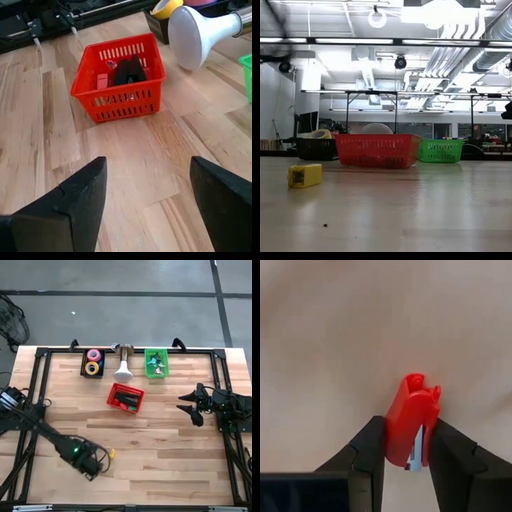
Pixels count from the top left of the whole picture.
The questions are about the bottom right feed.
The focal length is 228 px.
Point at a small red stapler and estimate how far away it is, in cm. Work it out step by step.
Position in the image: (412, 430)
Endpoints: (401, 467), (421, 374)
Size in pixels = √((421 - 401)² + (467 - 374)²) = 95 px
True size ≈ 4.1 cm
Distance from the camera = focal length × true size / size in pixels = 228 × 4.1 / 95 = 9.8 cm
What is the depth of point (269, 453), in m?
0.14
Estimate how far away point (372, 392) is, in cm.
11.6
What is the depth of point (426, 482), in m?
0.15
